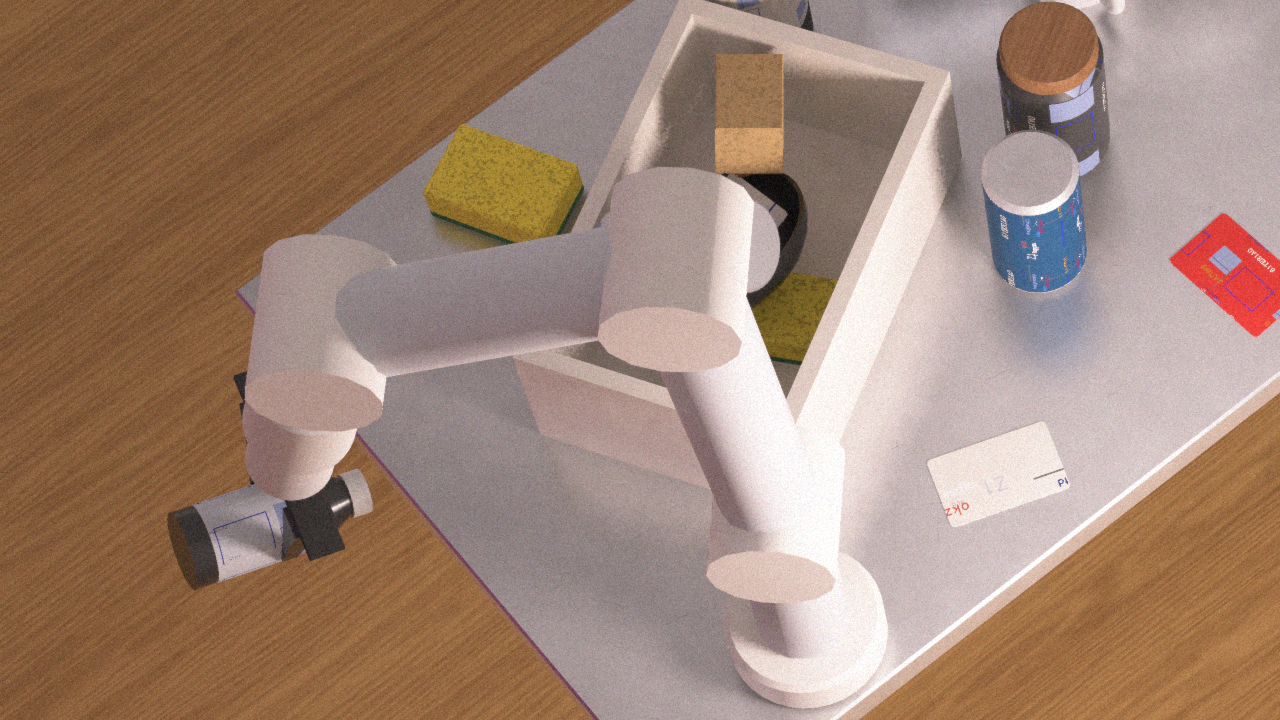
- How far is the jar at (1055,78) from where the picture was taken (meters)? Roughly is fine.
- 2.9 meters
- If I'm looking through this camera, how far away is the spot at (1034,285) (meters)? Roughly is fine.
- 3.0 meters
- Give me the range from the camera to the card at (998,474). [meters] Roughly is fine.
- 3.0 meters
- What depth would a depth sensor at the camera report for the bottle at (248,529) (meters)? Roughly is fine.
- 2.8 meters
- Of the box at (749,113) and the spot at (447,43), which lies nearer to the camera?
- the box at (749,113)
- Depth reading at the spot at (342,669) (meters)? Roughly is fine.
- 3.8 meters
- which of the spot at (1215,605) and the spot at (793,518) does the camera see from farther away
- the spot at (1215,605)
